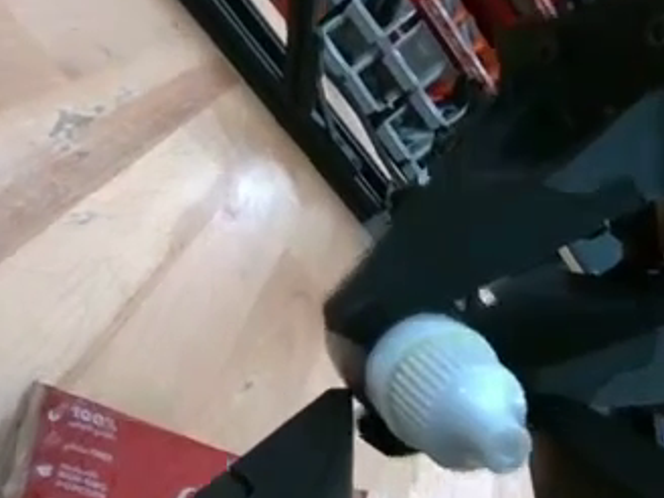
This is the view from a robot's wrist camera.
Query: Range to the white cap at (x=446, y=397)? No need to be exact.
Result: Around 8 cm.
